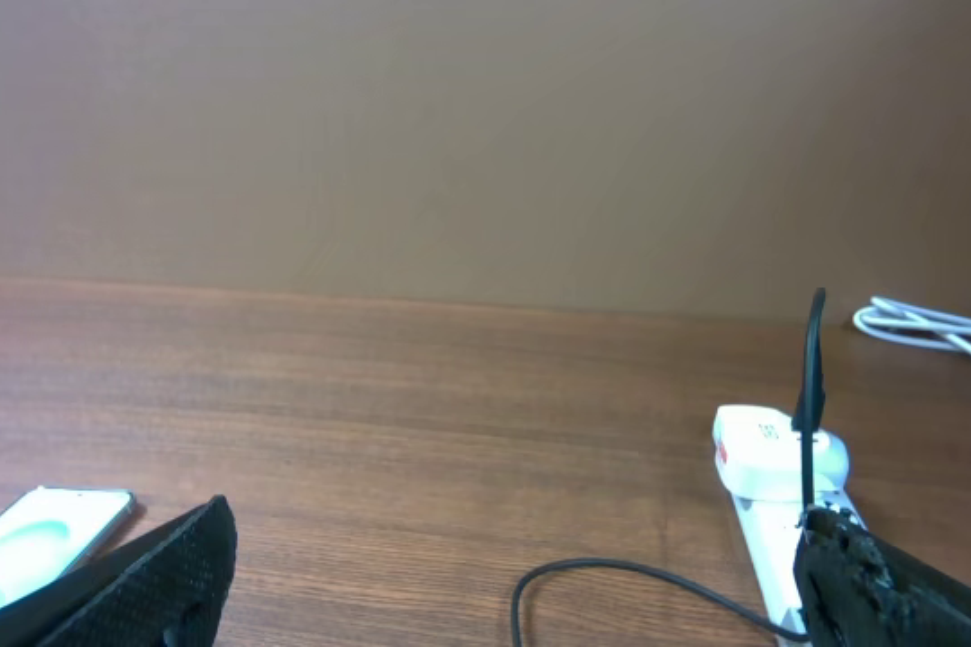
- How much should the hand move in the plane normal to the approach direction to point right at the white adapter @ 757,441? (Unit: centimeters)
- It's 13.8 cm to the right and 13.1 cm down in the gripper's frame.
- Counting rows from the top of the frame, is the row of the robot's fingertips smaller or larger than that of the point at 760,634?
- The row number is smaller for the robot's fingertips.
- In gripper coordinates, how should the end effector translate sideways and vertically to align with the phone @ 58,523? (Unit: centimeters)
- Aligning the claw with the phone @ 58,523 in the gripper's frame takes 26.2 cm to the left and 16.9 cm down.
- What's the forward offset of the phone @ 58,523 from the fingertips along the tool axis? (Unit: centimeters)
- Something like 17.7 cm.
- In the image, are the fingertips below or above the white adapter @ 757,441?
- The fingertips appear below the white adapter @ 757,441 in the image.
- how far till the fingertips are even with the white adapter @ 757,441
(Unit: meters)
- 0.207 m along the approach axis.
